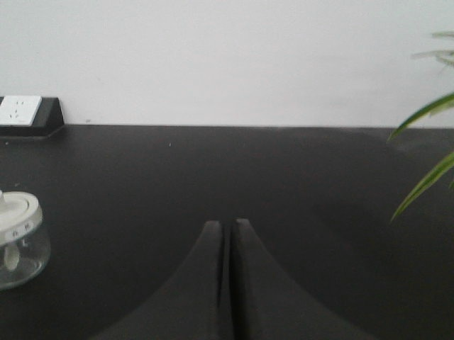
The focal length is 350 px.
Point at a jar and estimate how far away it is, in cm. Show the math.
Position in the image: (24, 237)
Edge pixels: (25, 193), (25, 282)
Apparent size = 282 - 193 = 89 px
Actual size ≈ 9.8 cm
Distance from the camera = focal length · actual size / apparent size = 350 · 9.8 / 89 = 38.5 cm
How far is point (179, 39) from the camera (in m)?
0.783
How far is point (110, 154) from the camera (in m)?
0.706
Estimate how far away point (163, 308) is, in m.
0.078
